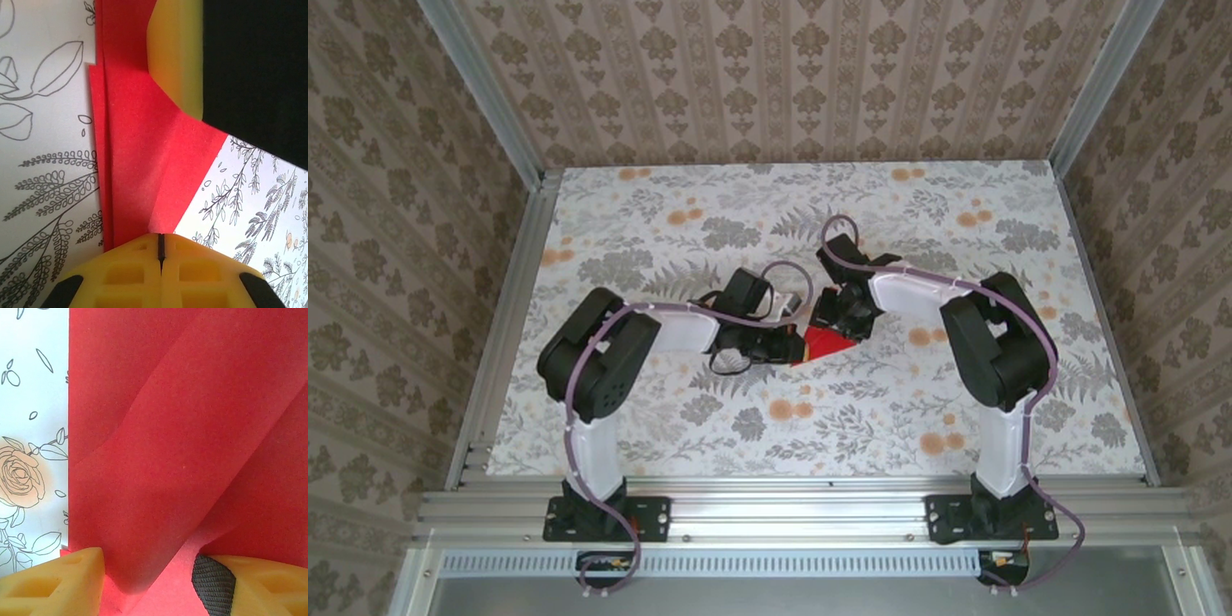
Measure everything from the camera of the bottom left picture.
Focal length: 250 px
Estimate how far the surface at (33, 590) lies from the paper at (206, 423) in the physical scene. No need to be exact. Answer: 7 cm
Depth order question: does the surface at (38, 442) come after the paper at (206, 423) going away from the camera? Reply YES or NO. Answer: YES
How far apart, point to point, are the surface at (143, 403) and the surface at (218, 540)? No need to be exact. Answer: 5 cm
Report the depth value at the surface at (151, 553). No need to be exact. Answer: 9 cm
